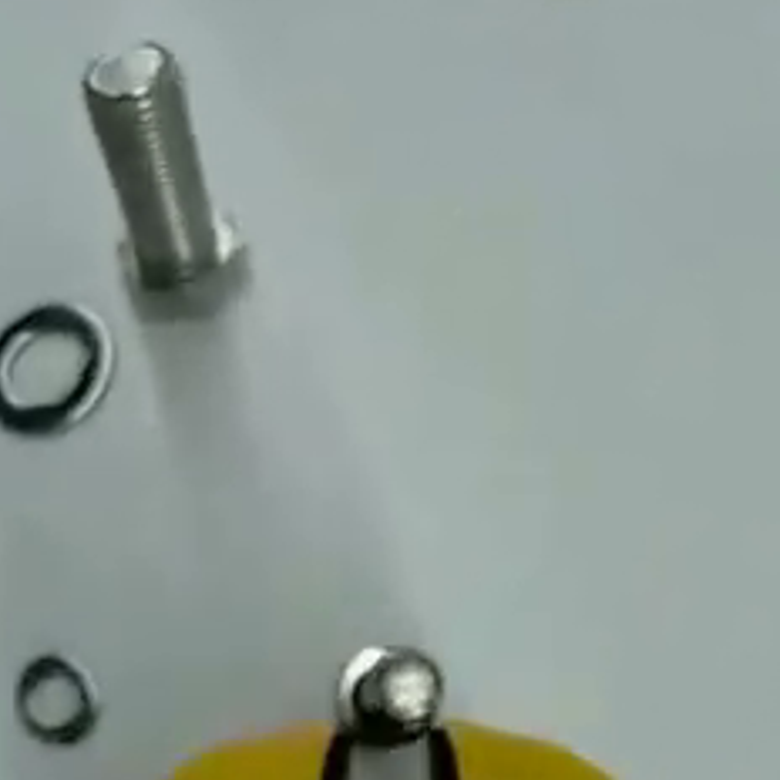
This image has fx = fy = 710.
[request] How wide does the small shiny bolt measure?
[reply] 2.0 centimeters
